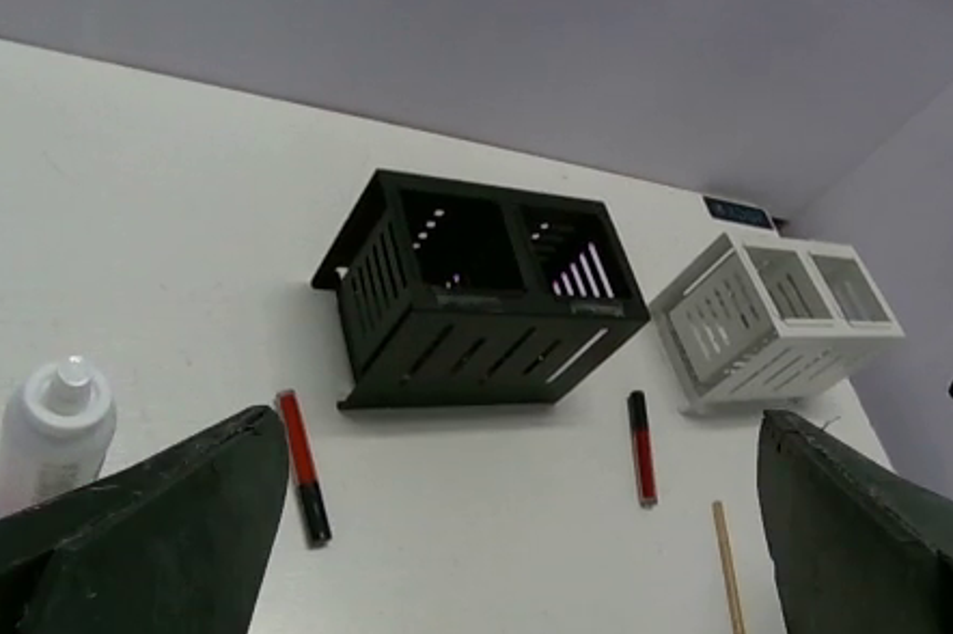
<question>If the camera rolled a full turn around its lens axis, which side of the image would the white bottle at 59,415 be on, right or left?</question>
<answer>left</answer>
<question>Someone directly behind the camera, looking where it looks, wants to face the white bottle at 59,415. Should they turn left or right?</question>
<answer>left</answer>
